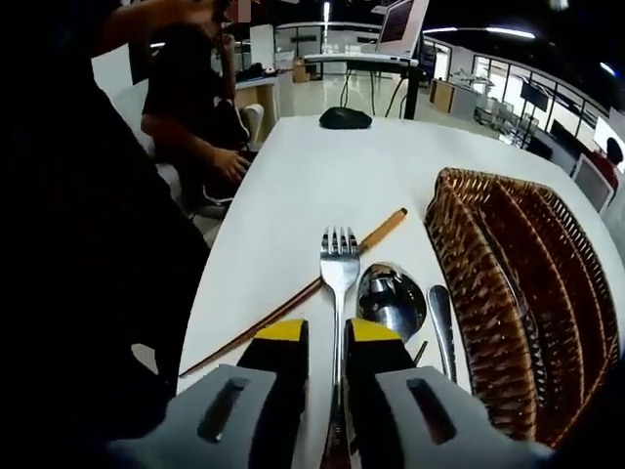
The range from the camera to the point at column 390, row 224 is 7 inches.
Between the point at column 329, row 226 and the point at column 380, row 168, the one more in the foreground is the point at column 329, row 226.
The distance between the lens and the point at column 326, row 310 is 5 inches.
